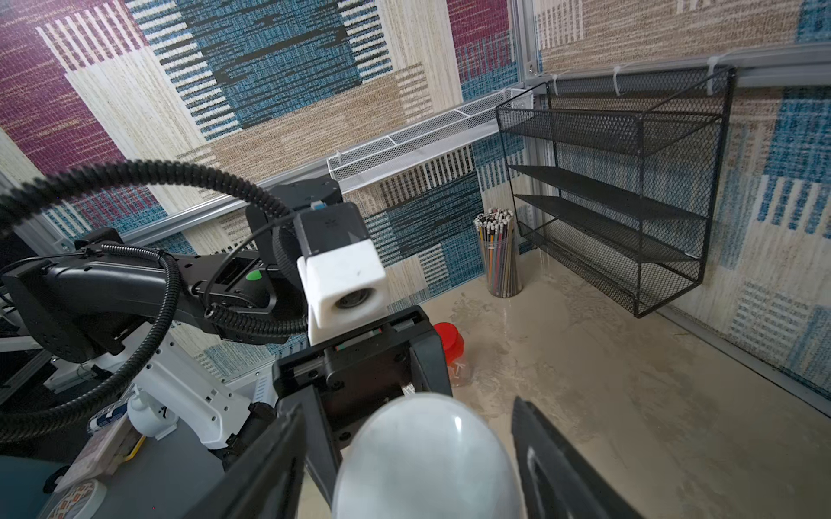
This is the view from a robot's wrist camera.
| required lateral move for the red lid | right |
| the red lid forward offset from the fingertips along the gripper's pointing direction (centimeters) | 34.0 |
